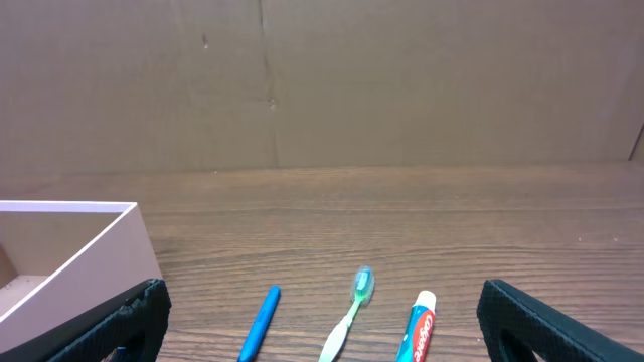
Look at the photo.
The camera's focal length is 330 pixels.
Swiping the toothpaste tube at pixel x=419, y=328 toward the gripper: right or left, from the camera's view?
Left.
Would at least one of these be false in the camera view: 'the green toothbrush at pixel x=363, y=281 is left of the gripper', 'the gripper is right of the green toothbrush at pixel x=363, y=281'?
Yes.
